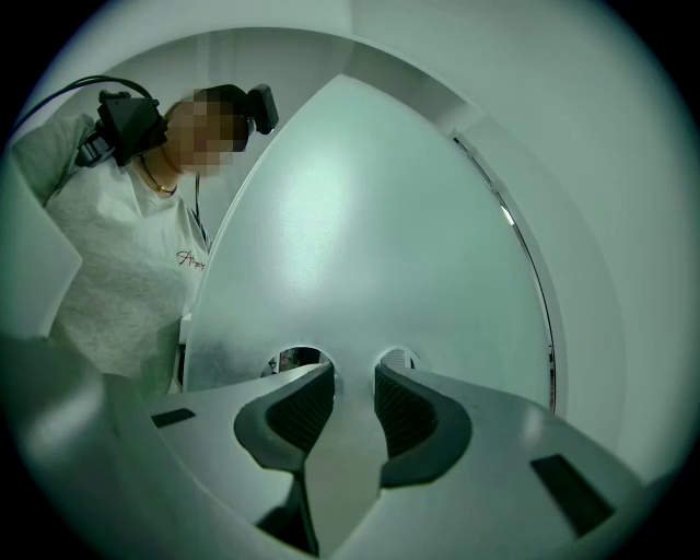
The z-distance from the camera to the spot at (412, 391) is 6.5 centimetres.
